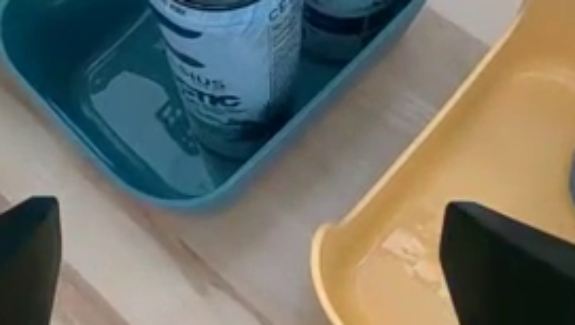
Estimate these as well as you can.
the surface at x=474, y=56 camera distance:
39 centimetres.
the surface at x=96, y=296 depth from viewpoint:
34 centimetres.
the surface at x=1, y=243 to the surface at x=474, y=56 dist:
34 centimetres.
